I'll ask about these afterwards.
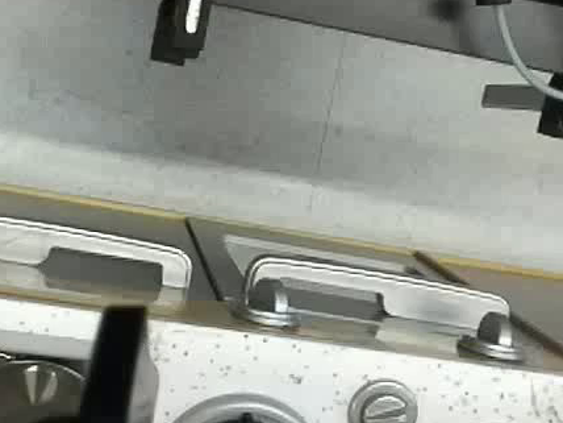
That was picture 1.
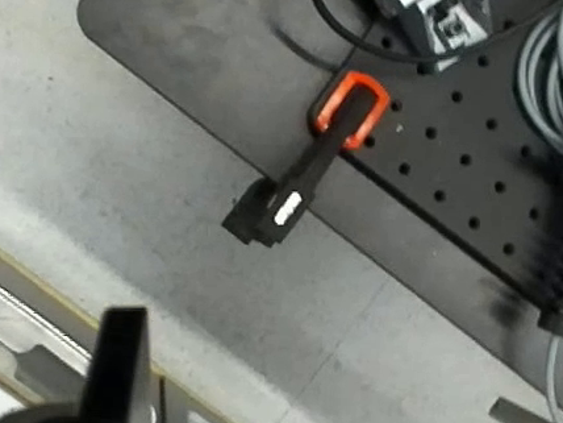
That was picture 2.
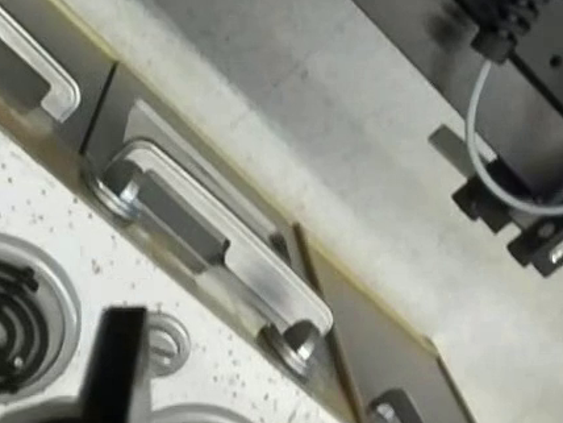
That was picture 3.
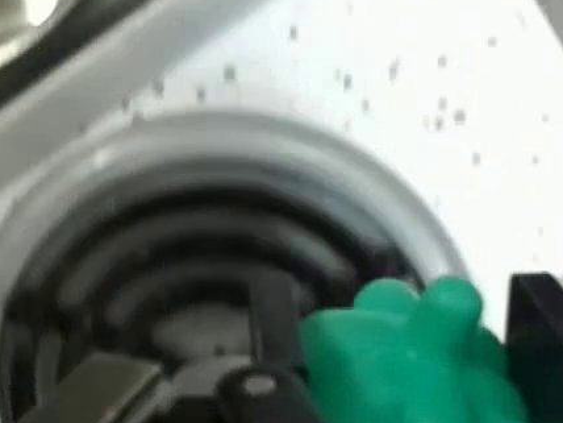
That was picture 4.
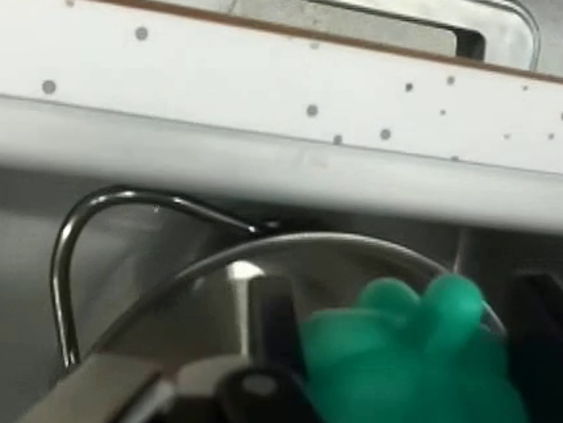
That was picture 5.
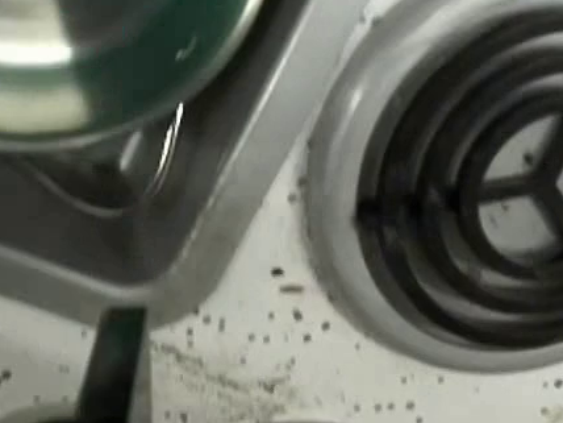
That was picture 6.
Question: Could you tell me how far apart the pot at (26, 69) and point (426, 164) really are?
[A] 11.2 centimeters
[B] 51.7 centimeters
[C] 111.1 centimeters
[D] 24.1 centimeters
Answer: A

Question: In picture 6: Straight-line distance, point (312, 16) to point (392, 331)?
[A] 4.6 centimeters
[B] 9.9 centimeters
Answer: B

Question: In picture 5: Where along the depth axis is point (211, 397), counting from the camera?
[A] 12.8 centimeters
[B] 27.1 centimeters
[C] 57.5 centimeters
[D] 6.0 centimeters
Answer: A

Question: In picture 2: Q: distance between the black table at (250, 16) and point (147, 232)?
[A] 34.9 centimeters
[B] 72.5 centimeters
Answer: B

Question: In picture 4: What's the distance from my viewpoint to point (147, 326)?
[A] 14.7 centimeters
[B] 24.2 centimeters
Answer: B

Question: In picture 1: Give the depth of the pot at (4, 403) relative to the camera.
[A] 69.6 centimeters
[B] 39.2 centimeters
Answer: A

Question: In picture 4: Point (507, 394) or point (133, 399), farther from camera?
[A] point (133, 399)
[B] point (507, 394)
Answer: B

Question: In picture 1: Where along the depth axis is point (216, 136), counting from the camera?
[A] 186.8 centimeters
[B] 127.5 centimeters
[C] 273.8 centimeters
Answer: B

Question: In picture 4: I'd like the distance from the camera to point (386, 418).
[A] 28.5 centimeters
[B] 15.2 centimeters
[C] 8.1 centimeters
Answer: B

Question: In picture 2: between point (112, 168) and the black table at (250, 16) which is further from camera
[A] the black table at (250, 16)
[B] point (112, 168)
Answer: B

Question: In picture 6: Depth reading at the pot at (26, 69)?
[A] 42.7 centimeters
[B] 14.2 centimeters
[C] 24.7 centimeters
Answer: C

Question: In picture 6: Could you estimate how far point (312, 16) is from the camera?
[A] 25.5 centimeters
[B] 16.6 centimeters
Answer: A

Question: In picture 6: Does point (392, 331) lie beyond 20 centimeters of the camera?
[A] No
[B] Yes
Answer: B

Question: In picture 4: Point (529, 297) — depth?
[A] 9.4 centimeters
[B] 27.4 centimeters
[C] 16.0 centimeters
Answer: C

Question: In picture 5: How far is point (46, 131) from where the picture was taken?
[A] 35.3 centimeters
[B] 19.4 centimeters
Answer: B

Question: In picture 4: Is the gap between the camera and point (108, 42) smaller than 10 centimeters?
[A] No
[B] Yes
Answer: A

